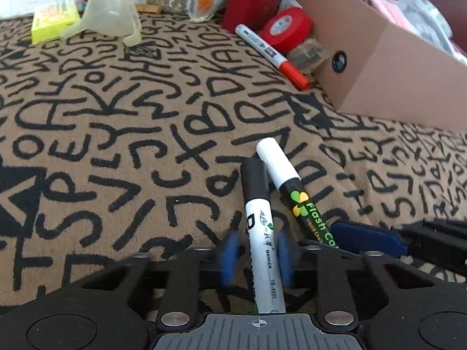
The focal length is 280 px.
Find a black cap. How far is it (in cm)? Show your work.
Position in the image: (253, 171)
Edge pixels: (241, 181), (267, 178)
Apparent span = sqrt((267 - 241)^2 + (181 - 178)^2) = 26 px
True span: about 1.7 cm
Distance from the camera = focal length * true span / apparent span = 280 * 1.7 / 26 = 18.3 cm
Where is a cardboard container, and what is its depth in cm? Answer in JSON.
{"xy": [394, 76], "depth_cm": 26.3}
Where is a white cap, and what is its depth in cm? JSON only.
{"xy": [279, 167], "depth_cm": 19.6}
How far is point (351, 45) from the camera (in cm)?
26.2
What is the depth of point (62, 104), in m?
0.187
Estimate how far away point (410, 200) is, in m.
0.232
